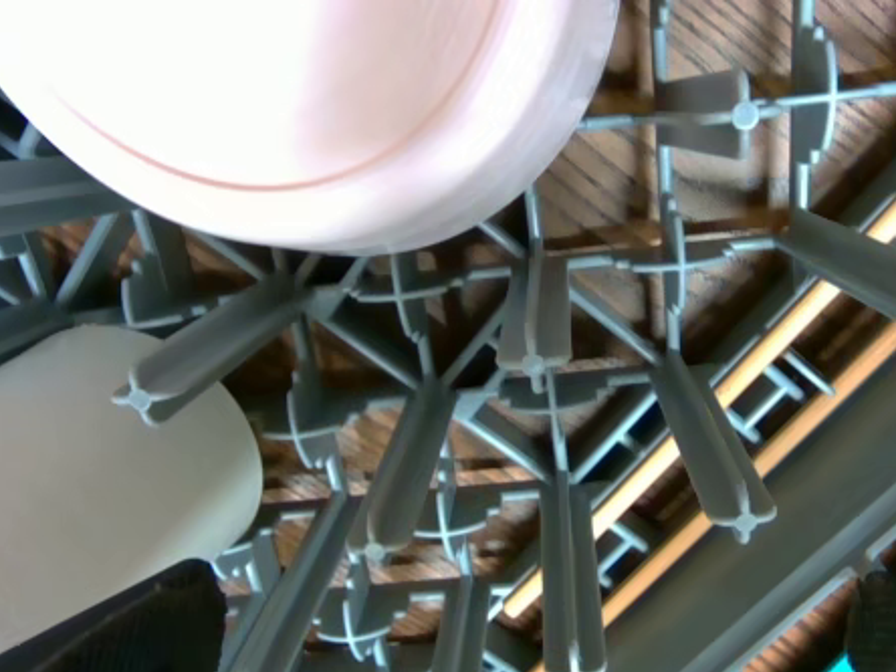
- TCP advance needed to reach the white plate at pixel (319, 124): 1.4 inches
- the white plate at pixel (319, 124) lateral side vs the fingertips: left
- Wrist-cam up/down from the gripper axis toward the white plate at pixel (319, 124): up
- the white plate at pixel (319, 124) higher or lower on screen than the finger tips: higher
